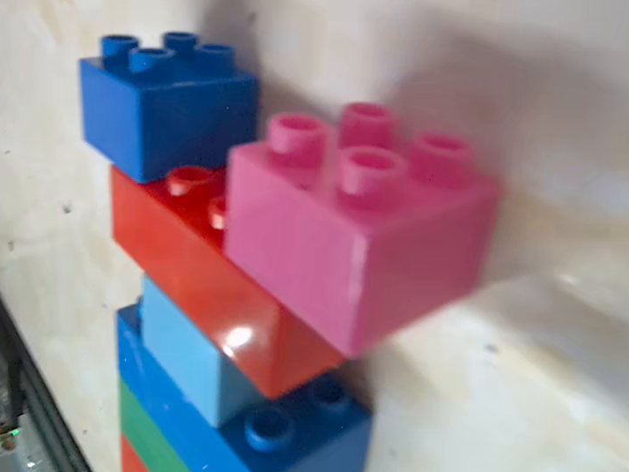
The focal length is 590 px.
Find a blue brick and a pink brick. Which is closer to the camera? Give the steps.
Blue brick: pixel (168, 101), depth ≈ 12.3 cm
Pink brick: pixel (362, 215), depth ≈ 8.1 cm
Depths: 8.1 < 12.3
Closer: pink brick
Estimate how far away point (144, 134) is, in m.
0.122
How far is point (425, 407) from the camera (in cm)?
11.9
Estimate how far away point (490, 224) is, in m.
0.096
